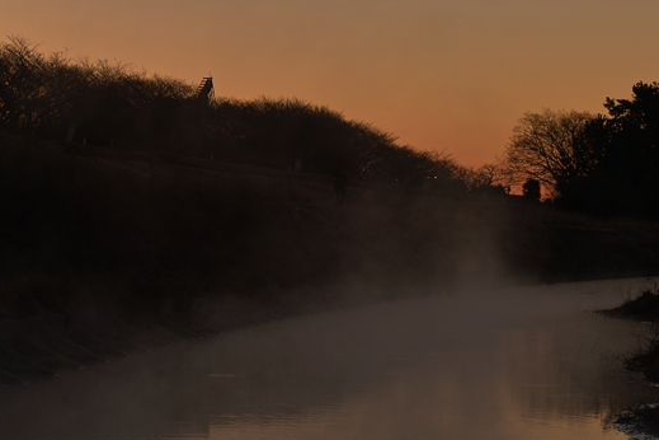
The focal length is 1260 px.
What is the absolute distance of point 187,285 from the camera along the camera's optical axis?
29.6m

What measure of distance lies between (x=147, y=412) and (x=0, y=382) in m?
3.48

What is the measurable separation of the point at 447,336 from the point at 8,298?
11.3 meters

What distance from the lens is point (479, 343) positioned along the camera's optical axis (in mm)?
27307

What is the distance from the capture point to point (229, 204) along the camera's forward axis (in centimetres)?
4179

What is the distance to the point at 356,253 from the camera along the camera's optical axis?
4903 centimetres

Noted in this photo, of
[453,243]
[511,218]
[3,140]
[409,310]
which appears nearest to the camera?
[3,140]

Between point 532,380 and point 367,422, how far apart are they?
19.5 feet

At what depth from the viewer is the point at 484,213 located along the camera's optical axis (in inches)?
2948

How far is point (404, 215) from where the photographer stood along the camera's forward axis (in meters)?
63.4

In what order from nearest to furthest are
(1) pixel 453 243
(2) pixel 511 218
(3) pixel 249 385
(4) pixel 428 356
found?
(3) pixel 249 385
(4) pixel 428 356
(1) pixel 453 243
(2) pixel 511 218

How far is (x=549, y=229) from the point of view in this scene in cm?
7662

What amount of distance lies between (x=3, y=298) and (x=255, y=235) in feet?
65.7

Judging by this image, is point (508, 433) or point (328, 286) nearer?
point (508, 433)

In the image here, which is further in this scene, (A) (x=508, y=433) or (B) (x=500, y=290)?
(B) (x=500, y=290)

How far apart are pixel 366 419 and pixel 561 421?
2525 millimetres

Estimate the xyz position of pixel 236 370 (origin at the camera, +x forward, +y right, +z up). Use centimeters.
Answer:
(2092, -154, -250)

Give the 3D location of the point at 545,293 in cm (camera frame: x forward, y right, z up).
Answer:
(5140, 858, -293)

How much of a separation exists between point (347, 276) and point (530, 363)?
22.0 metres

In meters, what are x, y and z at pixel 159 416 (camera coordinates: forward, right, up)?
(15.44, -2.09, -2.42)

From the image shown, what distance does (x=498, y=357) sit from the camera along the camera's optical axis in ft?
79.8

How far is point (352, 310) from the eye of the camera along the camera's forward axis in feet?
123

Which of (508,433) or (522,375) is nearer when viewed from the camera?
(508,433)
